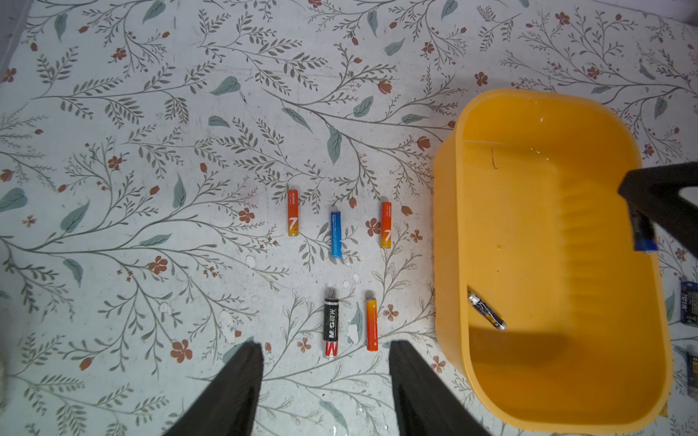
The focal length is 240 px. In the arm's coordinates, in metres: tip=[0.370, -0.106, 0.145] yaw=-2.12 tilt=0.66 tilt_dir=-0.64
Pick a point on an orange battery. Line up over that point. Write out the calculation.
Orange battery: pixel (371, 324)
Going straight down, the gripper lands at: (323, 303)
Error right in the image ≈ 0.045 m
Error up in the image ≈ -0.018 m
Image right, in the arm's axes = (cos(yaw), sin(yaw)) = (cos(-2.12), sin(-2.12)) = (-0.522, -0.853)
Image up, in the arm's axes = (-sin(yaw), cos(yaw)) = (0.853, -0.522)
Move = error right * image right + error up * image up = 0.045 * (-0.522, -0.853) + (-0.018) * (0.853, -0.522) = (-0.039, -0.029) m
New position = tip + move = (0.370, -0.106) + (-0.039, -0.029) = (0.331, -0.135) m
Distance to move = sqrt((-0.039)^2 + (-0.029)^2) = 0.049 m
Lined up already (within 0.02 m)? 0.049 >= 0.02, so no
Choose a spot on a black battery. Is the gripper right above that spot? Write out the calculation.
Black battery: pixel (331, 327)
Going straight down, the gripper lands at: (323, 303)
Error right in the image ≈ 0.007 m
Error up in the image ≈ -0.019 m
Image right, in the arm's axes = (cos(yaw), sin(yaw)) = (cos(-2.12), sin(-2.12)) = (-0.522, -0.853)
Image up, in the arm's axes = (-sin(yaw), cos(yaw)) = (0.853, -0.522)
Move = error right * image right + error up * image up = 0.007 * (-0.522, -0.853) + (-0.019) * (0.853, -0.522) = (-0.020, 0.004) m
New position = tip + move = (0.370, -0.106) + (-0.020, 0.004) = (0.350, -0.102) m
Distance to move = sqrt((-0.020)^2 + 0.004^2) = 0.02040 m
Lined up (within 0.02 m)? 0.02040 >= 0.02, so no
